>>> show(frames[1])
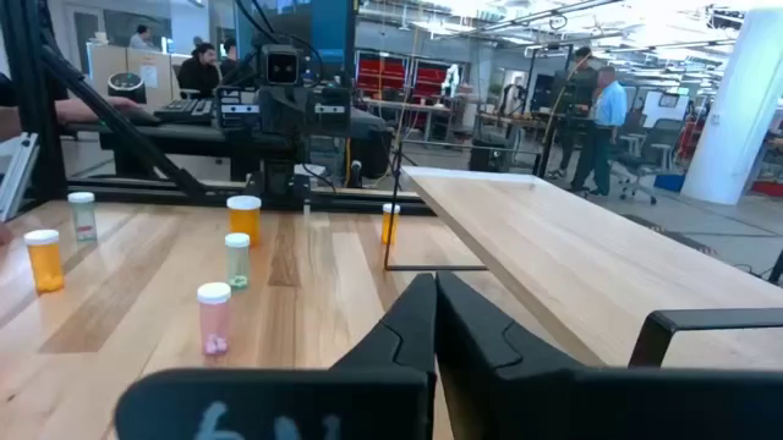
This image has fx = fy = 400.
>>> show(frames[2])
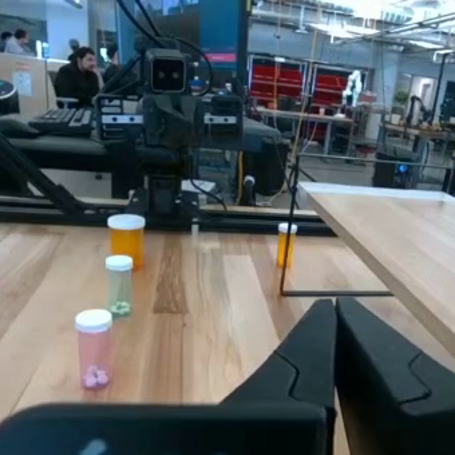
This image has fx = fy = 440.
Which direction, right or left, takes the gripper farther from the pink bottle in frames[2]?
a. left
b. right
b
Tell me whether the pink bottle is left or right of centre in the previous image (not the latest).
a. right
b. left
b
